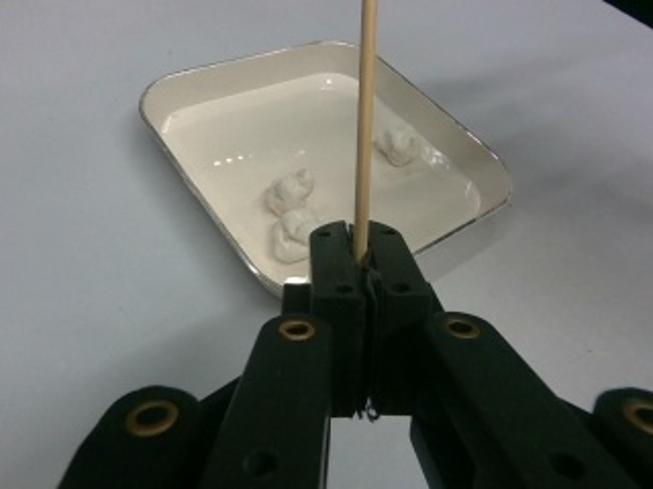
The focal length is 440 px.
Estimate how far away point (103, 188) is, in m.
0.201
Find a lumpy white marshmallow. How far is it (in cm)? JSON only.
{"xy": [290, 188], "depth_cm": 20.4}
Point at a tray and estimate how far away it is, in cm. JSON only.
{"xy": [247, 117], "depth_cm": 24.4}
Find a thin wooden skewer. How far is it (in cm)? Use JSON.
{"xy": [360, 219], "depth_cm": 9.7}
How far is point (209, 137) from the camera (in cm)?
23.0
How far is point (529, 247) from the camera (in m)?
0.224
